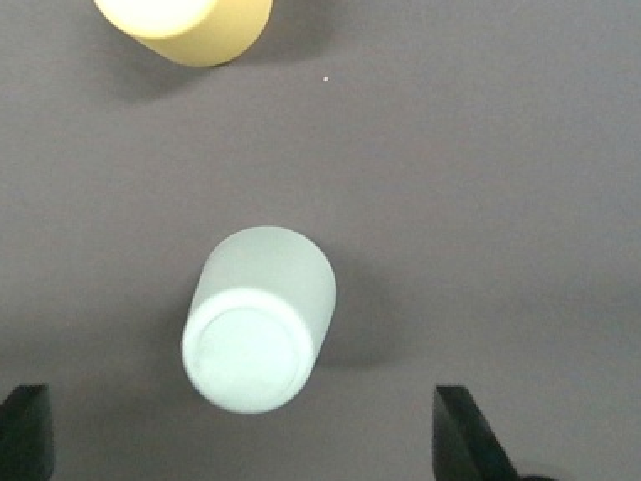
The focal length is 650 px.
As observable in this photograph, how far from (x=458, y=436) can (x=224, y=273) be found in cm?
18.6

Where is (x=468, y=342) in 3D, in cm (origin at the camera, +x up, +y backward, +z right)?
(-5.5, -36.8, 8.0)

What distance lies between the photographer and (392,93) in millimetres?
336

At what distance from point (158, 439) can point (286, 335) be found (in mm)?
154

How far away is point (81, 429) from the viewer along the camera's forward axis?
38.1 cm

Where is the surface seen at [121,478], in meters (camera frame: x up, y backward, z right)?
(-0.140, -0.388, -0.117)

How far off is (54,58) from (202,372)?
0.610 feet

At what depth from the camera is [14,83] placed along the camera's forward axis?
1.097 feet

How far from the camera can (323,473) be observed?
38.7 centimetres

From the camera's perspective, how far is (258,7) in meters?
0.308

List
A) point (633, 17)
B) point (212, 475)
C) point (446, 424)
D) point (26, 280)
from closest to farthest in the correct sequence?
point (446, 424) < point (633, 17) < point (26, 280) < point (212, 475)

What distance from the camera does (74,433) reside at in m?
0.381

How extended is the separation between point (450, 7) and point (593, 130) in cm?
9.7

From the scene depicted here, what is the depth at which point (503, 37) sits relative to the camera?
1.082 feet

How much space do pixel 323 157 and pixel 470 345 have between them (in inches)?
5.15

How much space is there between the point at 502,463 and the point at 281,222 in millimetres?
241

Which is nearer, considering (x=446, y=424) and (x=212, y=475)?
(x=446, y=424)

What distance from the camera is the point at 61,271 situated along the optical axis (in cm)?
35.9

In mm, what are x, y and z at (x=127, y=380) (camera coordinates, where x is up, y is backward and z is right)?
(-80, -374, -111)

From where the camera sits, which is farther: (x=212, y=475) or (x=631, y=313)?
(x=212, y=475)

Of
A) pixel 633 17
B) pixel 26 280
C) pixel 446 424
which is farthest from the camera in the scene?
pixel 26 280

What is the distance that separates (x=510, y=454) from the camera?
384mm

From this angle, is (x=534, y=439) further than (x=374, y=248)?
Yes
